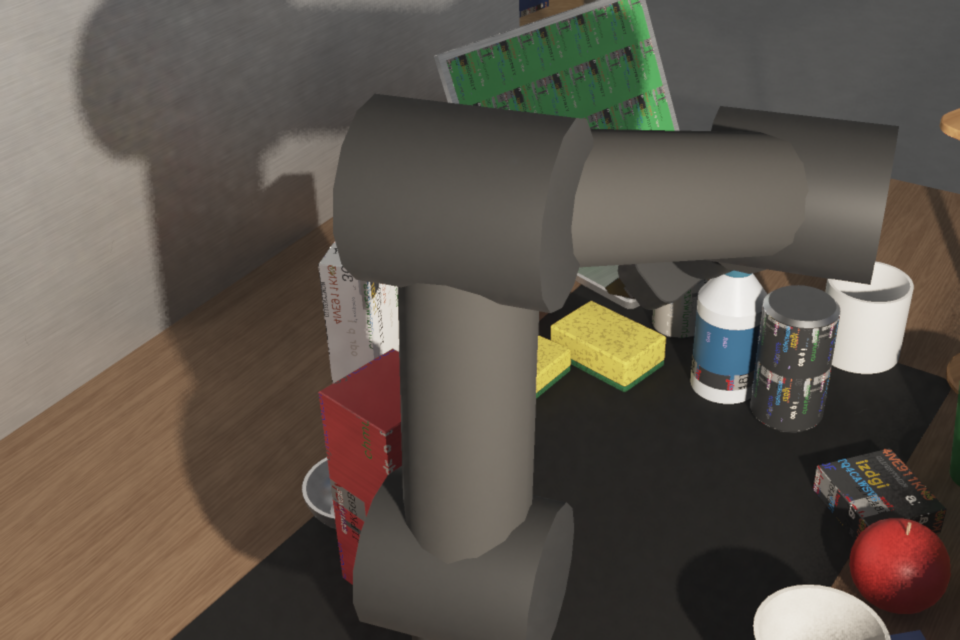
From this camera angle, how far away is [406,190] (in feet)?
1.874

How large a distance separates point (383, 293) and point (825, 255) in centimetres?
42.1

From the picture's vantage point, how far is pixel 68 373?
1.146 metres

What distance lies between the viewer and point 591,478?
40.54 inches

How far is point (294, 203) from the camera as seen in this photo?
136.9cm

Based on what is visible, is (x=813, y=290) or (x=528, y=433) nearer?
(x=528, y=433)

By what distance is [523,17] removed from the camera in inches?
112.63

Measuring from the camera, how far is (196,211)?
1234 mm

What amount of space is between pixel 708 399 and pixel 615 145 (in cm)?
53.3

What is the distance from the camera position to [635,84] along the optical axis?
4.944 feet

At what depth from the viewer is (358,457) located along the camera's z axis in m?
0.836

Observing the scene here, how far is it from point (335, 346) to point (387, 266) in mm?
428

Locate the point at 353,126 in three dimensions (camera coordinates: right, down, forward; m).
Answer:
(-0.063, -0.096, 0.588)

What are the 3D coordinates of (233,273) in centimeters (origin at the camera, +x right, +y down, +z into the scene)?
(-27.4, -5.2, 131.2)

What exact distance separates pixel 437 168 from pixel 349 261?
7.2cm

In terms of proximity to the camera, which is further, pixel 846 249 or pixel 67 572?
pixel 67 572

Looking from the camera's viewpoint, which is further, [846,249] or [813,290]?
[813,290]
